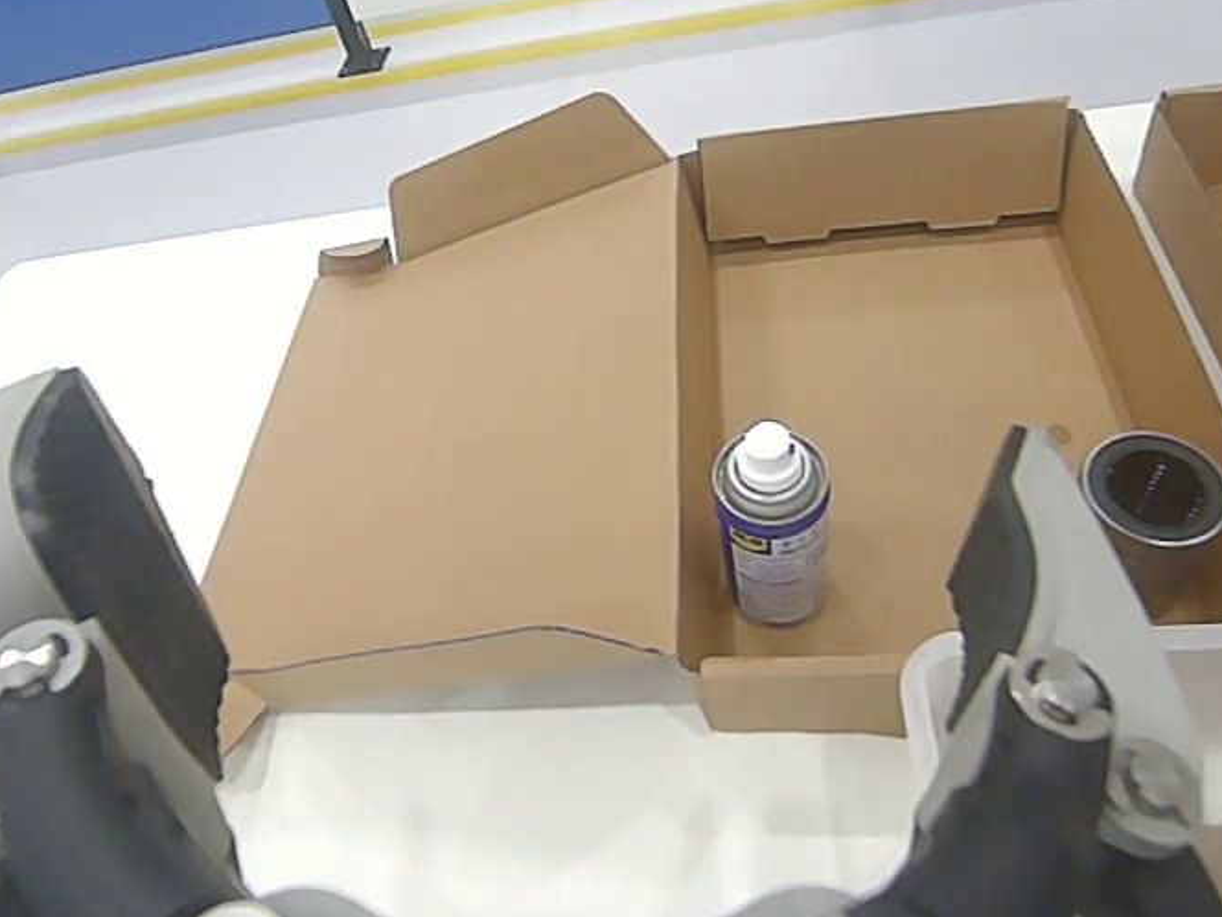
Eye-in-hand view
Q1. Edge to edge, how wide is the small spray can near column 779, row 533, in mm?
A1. Looks like 43 mm.

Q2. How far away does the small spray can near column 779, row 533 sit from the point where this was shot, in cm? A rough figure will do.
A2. About 33 cm.

